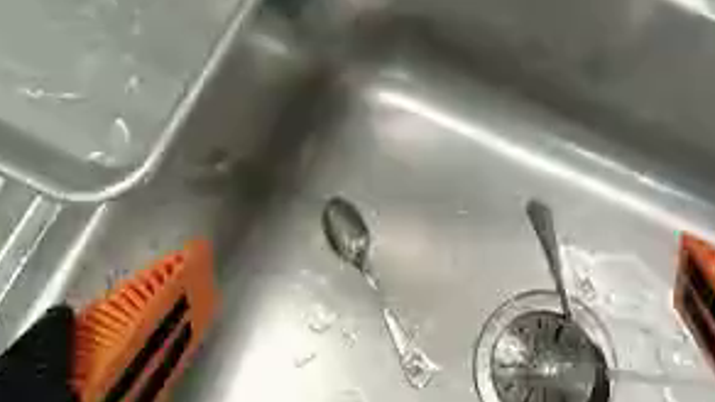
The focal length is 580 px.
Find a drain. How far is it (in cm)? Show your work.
Position in the image: (542, 376)
Edges: (476, 370), (603, 370)
Apparent size = 603 - 476 = 127 px
Real size ~ 10.1 cm
Distance = focal length * real size / apparent size = 580 * 10.1 / 127 = 46.1 cm
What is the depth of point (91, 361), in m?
0.124
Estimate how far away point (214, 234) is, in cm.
36.5
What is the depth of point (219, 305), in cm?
42.1
